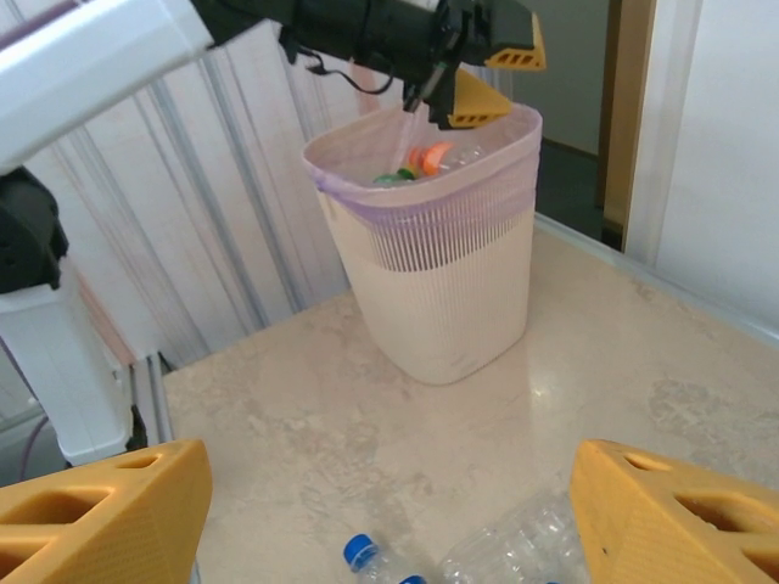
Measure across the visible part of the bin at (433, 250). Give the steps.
Physical size ≈ 23.6 cm
Opposite edges: (339, 248), (531, 243)
Size in the image = √((531 - 339)² + (248 - 243)²) = 192 px
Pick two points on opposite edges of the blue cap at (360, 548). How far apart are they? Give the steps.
Physical size ≈ 3.0 cm
Opposite edges: (347, 562), (370, 539)
Size in the image = √((370 - 347)² + (562 - 539)²) = 33 px
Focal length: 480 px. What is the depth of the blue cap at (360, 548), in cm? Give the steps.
Distance = focal length · physical size / size in the image = 480 · 3.0 / 33 = 43.6 cm
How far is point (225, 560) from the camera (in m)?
0.507
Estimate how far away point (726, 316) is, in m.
0.642
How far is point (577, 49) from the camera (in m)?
2.443
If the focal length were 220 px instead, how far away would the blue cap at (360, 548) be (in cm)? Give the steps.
Distance = focal length · physical size / size in the image = 220 · 3.0 / 33 = 20.0 cm
